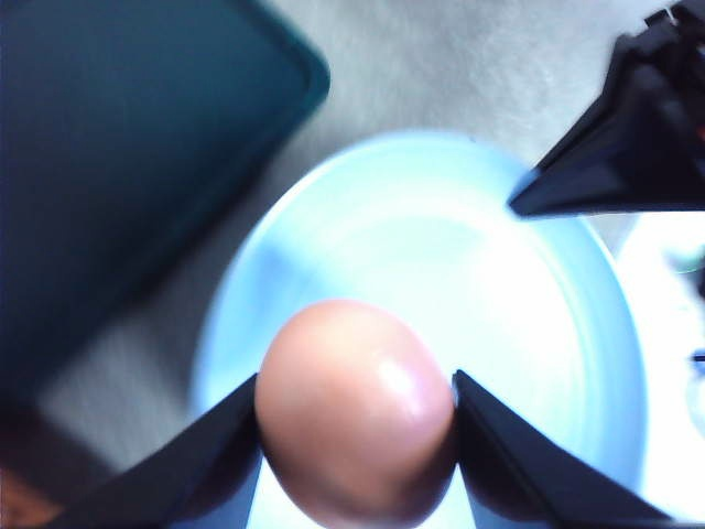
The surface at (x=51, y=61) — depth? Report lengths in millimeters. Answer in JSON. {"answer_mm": 271}
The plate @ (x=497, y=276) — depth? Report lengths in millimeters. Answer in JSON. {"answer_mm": 232}
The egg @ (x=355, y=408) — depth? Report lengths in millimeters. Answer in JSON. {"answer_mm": 90}
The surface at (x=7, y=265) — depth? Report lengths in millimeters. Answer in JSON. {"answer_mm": 244}
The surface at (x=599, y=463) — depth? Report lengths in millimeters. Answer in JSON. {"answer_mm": 221}
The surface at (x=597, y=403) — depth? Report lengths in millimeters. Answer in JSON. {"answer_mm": 227}
